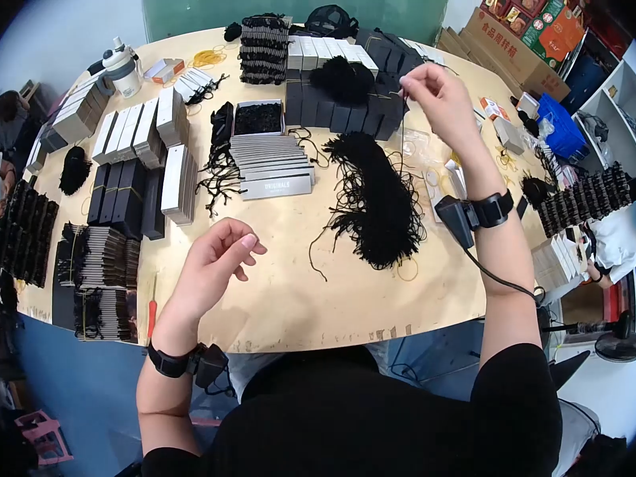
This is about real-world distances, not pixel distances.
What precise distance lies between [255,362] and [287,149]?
437 mm

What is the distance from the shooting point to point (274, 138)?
43.5 cm

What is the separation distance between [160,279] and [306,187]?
0.308 m

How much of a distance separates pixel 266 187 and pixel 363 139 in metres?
0.238

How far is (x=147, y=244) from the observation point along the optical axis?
36.9 centimetres

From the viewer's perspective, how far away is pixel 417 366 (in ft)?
3.608

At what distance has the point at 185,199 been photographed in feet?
1.184

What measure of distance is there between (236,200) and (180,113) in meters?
0.229

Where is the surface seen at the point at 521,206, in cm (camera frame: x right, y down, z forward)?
(59.0, -9.2, 52.4)

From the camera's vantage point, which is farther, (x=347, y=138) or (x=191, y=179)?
(x=347, y=138)

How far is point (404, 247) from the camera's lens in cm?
42.8

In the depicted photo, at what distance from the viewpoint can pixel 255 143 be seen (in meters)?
0.428

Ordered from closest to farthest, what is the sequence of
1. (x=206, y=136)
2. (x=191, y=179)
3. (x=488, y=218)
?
(x=488, y=218), (x=191, y=179), (x=206, y=136)

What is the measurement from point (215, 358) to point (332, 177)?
363 mm

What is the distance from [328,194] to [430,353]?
44.63 inches

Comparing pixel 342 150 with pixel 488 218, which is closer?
pixel 488 218

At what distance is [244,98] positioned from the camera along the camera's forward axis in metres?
0.506

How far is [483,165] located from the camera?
0.211m

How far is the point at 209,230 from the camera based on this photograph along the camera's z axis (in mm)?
245

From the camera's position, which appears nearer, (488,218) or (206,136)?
(488,218)

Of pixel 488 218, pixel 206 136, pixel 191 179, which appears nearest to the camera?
pixel 488 218

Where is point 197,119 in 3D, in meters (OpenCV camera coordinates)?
(-0.281, -0.278, 0.472)

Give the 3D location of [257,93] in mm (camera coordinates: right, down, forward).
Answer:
(-149, -355, 512)
